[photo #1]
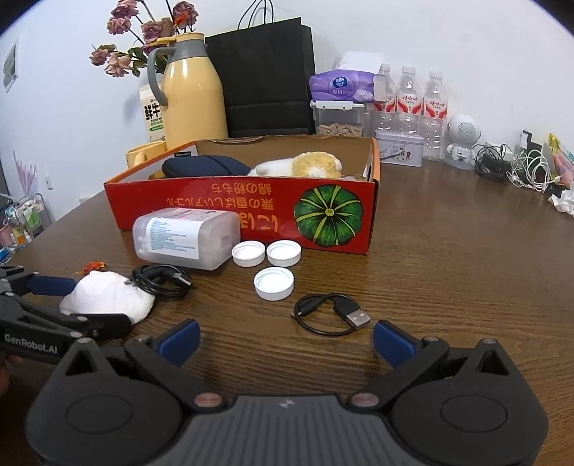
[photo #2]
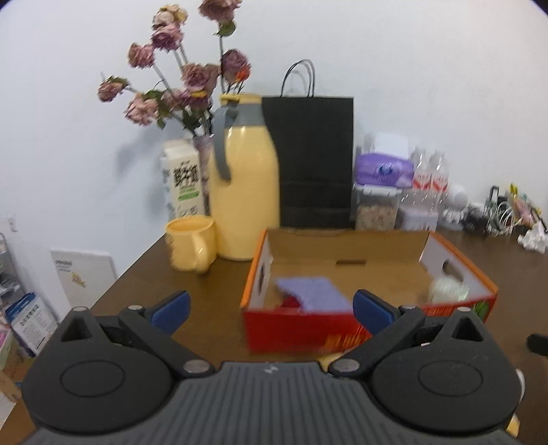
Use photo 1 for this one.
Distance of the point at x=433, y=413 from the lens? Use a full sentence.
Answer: The camera sees the point at x=433, y=413 at a depth of 5cm.
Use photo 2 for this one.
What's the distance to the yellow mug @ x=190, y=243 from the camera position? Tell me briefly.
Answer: The yellow mug @ x=190, y=243 sits 43cm from the camera.
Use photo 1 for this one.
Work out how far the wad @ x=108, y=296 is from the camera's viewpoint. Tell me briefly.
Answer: The wad @ x=108, y=296 appears at a camera distance of 18cm.
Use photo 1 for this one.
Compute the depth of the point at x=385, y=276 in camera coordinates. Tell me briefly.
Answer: The depth of the point at x=385, y=276 is 21cm.
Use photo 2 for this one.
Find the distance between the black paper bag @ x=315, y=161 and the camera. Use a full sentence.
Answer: The picture puts the black paper bag @ x=315, y=161 at a depth of 57cm.
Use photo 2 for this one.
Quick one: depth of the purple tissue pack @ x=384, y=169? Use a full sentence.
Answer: In camera coordinates, the purple tissue pack @ x=384, y=169 has a depth of 53cm.
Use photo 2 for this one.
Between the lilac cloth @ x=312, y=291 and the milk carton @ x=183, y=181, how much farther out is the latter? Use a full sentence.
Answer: The range offset of the milk carton @ x=183, y=181 beyond the lilac cloth @ x=312, y=291 is 17cm.
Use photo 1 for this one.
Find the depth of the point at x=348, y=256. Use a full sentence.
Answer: The camera sees the point at x=348, y=256 at a depth of 24cm.
